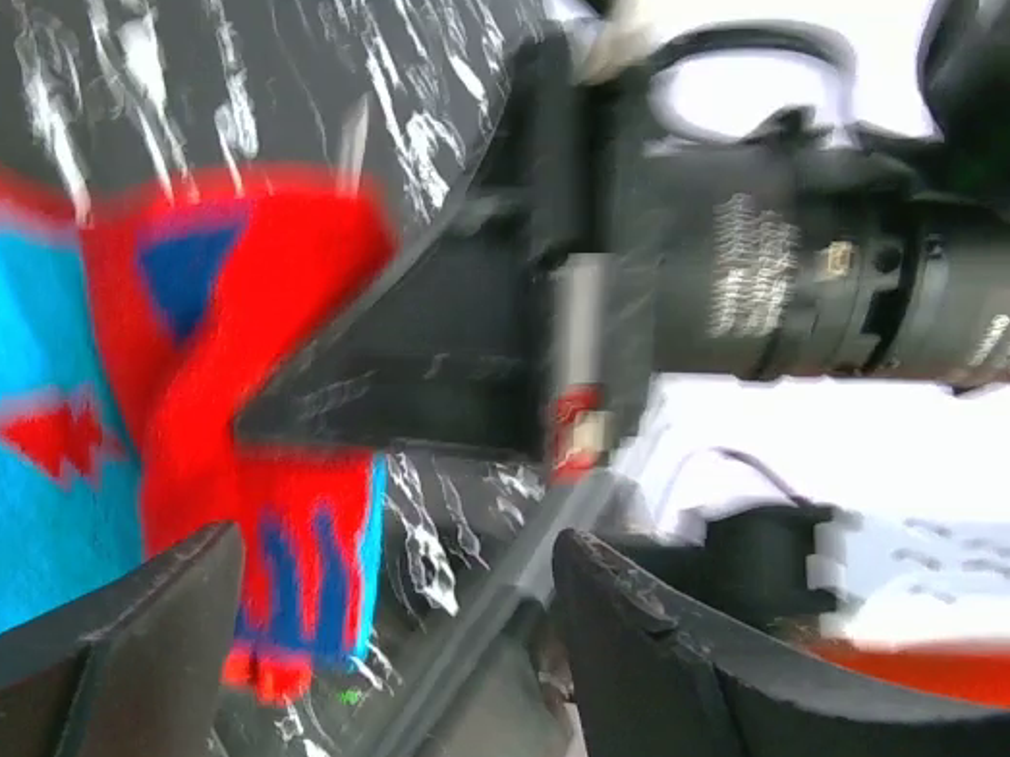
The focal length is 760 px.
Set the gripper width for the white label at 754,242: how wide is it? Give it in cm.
1.7 centimetres
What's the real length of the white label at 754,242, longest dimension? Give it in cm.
2.8 centimetres
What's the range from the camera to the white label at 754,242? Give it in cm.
16.8 centimetres
